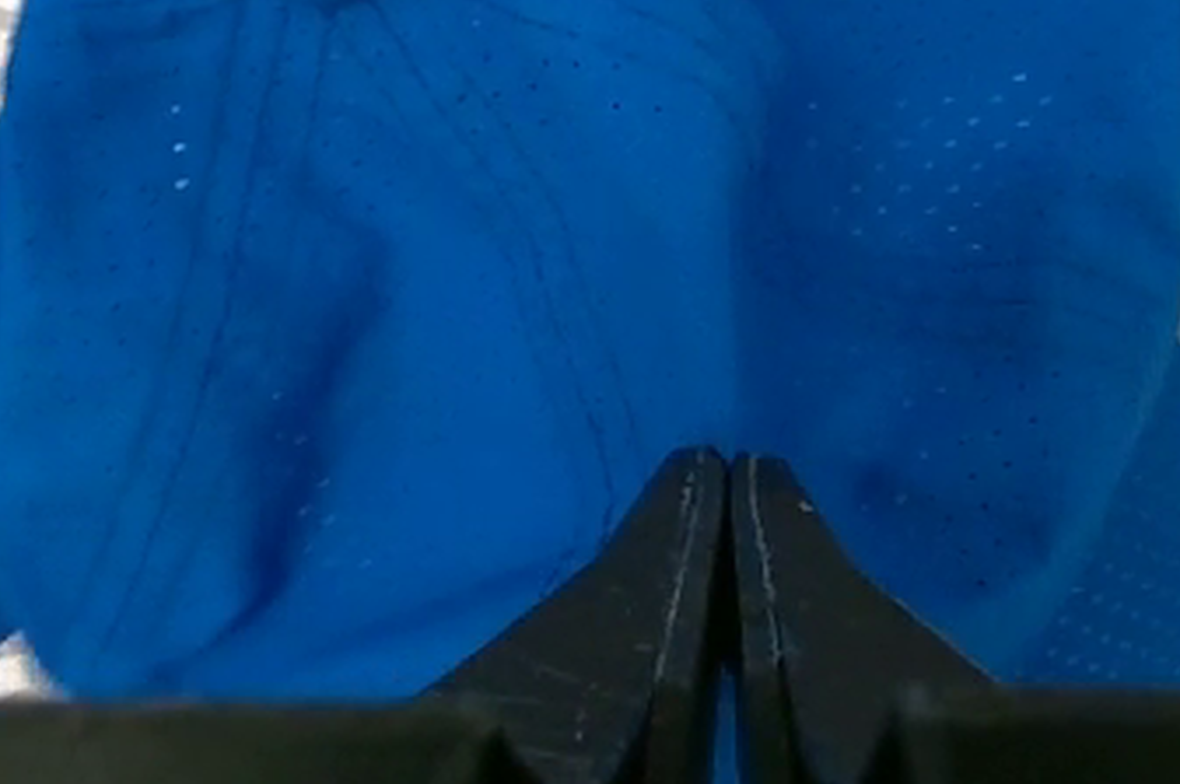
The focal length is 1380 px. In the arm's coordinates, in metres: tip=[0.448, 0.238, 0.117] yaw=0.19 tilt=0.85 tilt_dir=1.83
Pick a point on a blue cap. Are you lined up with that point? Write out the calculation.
Blue cap: at (495, 225)
Going straight down, the gripper lands at: (704, 453)
Offset right in the image ≈ -0.024 m
Offset up in the image ≈ 0.025 m
Image right, in the arm's axes = (cos(yaw), sin(yaw)) = (cos(0.19), sin(0.19)) = (0.982, 0.189)
Image up, in the arm's axes = (-sin(yaw), cos(yaw)) = (-0.189, 0.982)
Move = offset right × image right + offset up × image up = -0.024 × (0.982, 0.189) + 0.025 × (-0.189, 0.982) = (-0.028, 0.020) m
Goal = tip + move = (0.448, 0.238) + (-0.028, 0.020) = (0.420, 0.258) m
Length of the move = √((-0.028)² + 0.020²) = 0.034 m
Lined up (within 0.02 m)? 0.034 ≥ 0.02, so no
